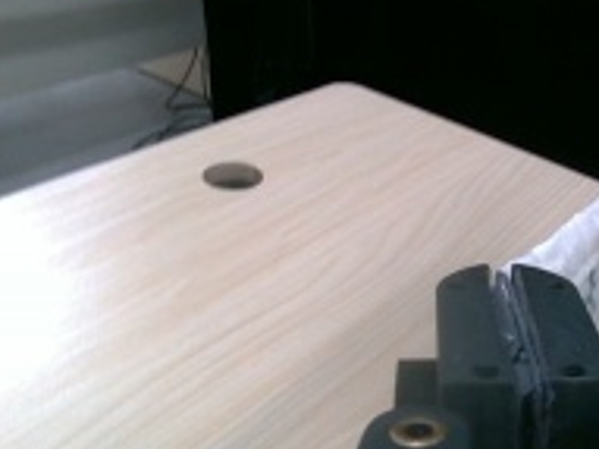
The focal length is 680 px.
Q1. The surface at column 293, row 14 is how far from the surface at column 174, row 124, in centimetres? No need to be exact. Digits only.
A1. 78

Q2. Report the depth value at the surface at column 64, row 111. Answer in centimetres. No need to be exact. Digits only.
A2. 210

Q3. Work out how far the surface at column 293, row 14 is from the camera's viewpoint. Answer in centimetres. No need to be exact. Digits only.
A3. 138

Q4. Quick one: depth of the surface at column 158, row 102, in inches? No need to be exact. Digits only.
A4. 86

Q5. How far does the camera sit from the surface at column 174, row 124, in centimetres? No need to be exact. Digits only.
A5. 207

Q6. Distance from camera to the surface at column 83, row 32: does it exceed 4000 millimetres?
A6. no

